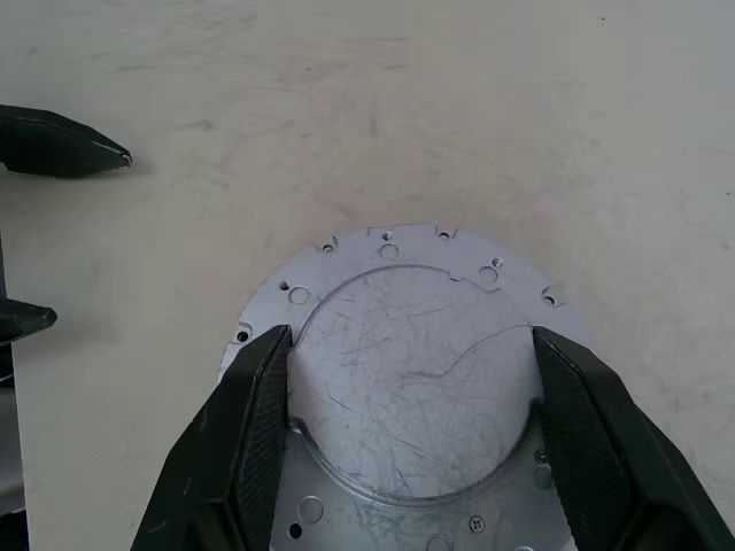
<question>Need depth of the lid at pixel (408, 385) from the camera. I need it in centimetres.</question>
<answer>Approximately 9.6 centimetres</answer>
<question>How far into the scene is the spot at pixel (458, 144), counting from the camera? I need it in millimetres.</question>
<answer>Approximately 192 millimetres</answer>
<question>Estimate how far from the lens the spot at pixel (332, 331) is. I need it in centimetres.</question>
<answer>Approximately 10.3 centimetres</answer>
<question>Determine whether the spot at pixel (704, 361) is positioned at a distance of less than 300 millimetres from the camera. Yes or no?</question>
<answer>Yes</answer>
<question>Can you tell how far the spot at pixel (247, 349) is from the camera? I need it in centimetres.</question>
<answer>Approximately 9.2 centimetres</answer>
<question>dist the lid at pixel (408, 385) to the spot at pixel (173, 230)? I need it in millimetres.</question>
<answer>Approximately 125 millimetres</answer>
